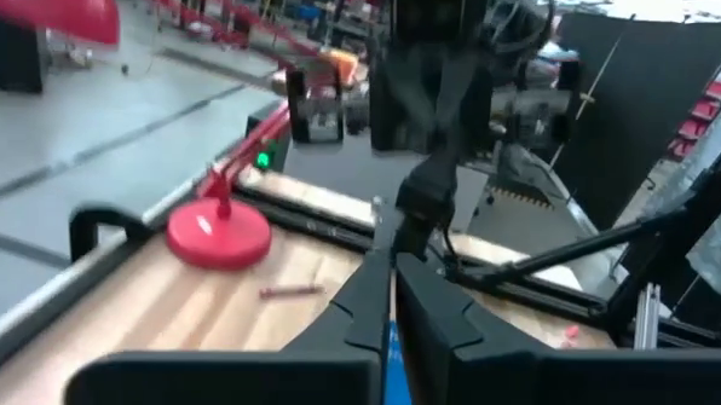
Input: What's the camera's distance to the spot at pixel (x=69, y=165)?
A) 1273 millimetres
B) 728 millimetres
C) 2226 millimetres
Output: C)
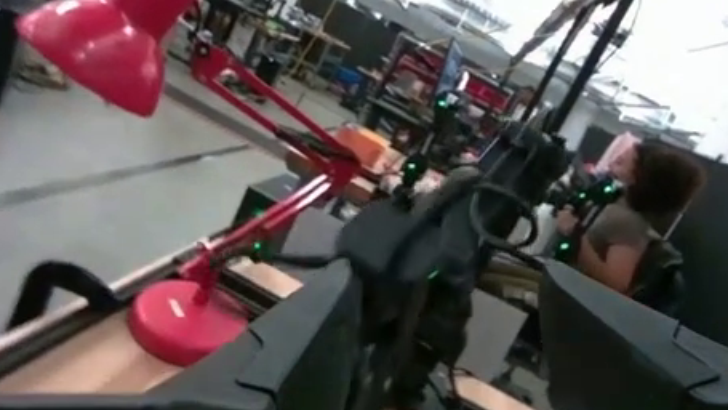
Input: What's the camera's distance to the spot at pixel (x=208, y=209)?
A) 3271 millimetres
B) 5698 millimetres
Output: A)
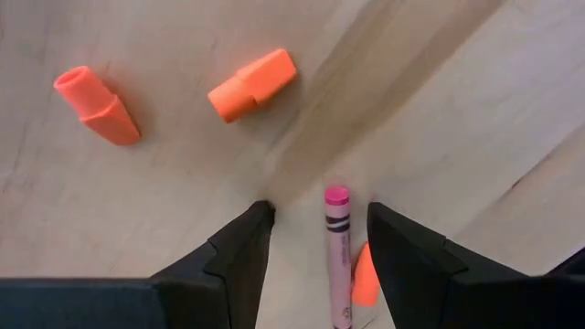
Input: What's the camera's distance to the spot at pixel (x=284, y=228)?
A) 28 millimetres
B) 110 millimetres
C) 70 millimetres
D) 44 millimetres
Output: B)
